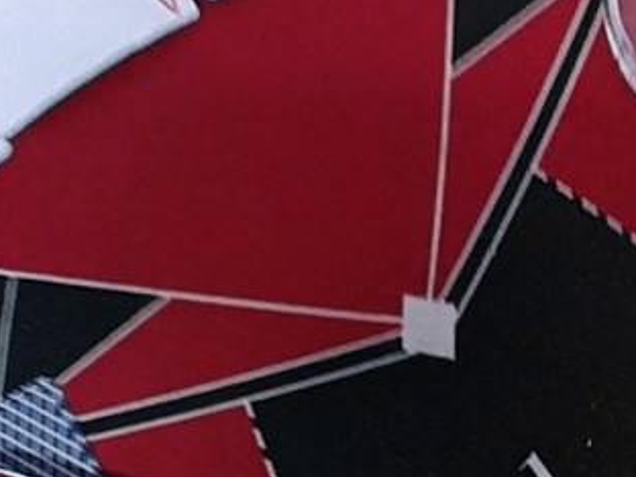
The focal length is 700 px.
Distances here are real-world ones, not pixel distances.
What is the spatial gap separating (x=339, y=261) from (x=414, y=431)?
4.3 centimetres

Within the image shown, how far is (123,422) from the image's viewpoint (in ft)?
0.507

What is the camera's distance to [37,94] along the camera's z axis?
16.5cm

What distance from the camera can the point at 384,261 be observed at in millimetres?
159

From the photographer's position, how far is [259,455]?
0.503ft

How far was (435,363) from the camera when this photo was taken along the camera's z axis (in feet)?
0.511

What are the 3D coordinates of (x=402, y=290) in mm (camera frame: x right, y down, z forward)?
(19, 12, 158)

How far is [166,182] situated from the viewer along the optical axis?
163mm

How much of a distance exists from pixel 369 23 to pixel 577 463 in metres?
0.118

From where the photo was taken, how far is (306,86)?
0.166m

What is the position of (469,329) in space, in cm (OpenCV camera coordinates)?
(3.5, 2.1, 15.7)

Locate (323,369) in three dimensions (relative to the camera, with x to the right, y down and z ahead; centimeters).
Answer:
(0.1, 3.0, 15.6)

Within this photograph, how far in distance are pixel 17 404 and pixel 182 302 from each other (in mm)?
49

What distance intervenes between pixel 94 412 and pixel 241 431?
0.116 feet

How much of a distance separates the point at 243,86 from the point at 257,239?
38 millimetres

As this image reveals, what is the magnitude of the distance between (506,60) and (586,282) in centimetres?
5.7

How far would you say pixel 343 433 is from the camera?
6.06 inches

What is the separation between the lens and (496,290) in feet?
0.518
